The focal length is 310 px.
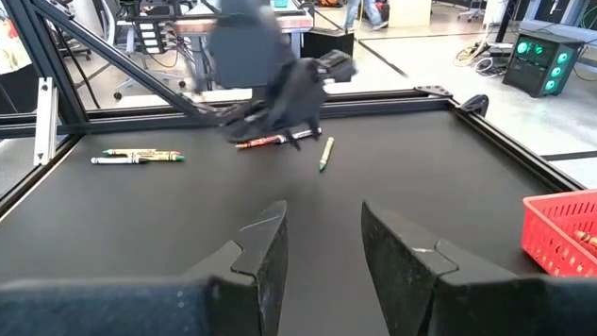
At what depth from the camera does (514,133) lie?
7.014 ft

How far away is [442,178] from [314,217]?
0.632ft

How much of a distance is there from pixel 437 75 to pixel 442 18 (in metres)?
2.511

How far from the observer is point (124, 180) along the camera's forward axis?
441 millimetres

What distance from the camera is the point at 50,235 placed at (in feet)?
1.163

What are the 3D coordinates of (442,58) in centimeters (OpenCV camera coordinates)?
(173.5, -131.1, 368.1)

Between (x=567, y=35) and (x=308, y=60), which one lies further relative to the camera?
(x=567, y=35)

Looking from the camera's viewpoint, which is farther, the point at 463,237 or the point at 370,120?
the point at 370,120

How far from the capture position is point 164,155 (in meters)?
0.486

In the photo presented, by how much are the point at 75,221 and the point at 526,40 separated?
3536mm

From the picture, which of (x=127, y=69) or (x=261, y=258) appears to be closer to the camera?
(x=261, y=258)

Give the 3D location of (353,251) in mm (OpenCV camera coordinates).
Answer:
(57, 87, 323)

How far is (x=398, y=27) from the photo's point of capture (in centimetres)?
470.6

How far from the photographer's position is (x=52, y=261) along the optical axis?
0.321 meters

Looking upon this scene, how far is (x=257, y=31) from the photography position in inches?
9.68

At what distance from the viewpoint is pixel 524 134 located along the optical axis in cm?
212.1

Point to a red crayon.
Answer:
(262, 141)

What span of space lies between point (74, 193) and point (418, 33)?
200.62 inches
